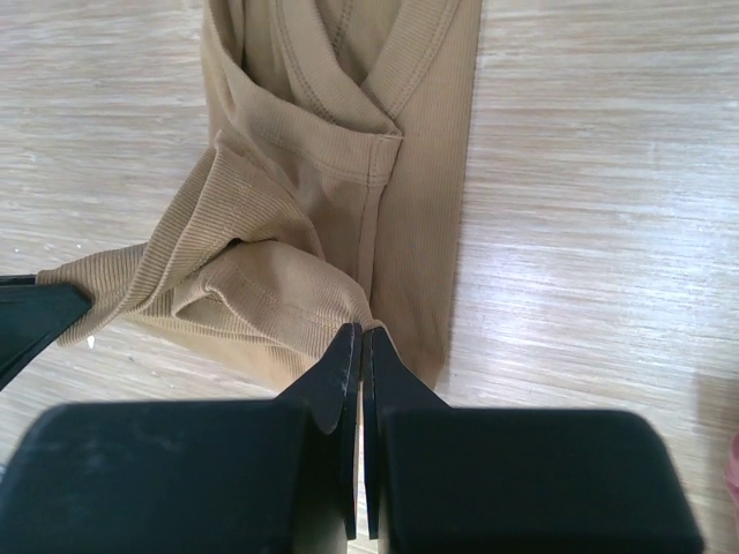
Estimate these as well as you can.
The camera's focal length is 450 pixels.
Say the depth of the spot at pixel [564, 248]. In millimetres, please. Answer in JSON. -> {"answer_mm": 223}
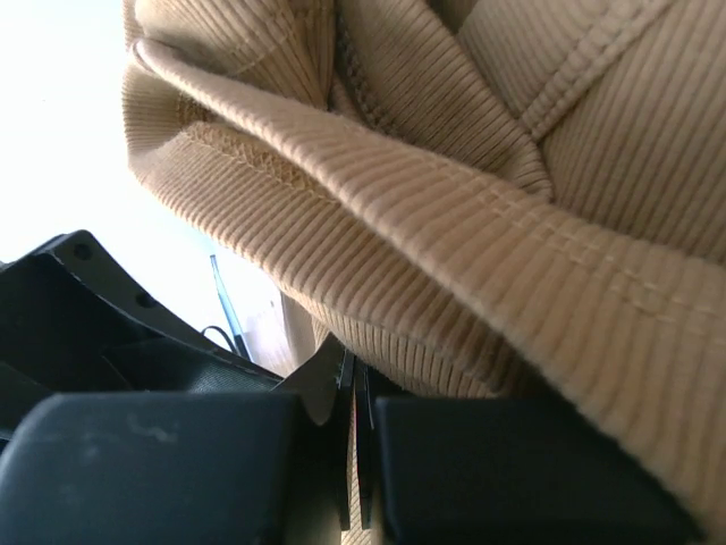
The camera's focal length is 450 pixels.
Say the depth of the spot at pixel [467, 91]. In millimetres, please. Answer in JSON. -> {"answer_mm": 107}
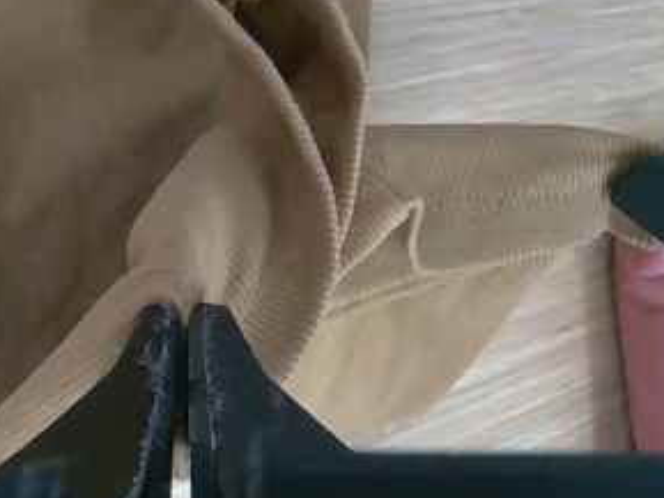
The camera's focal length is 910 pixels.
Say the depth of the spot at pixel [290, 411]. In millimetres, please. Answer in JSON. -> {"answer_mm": 95}
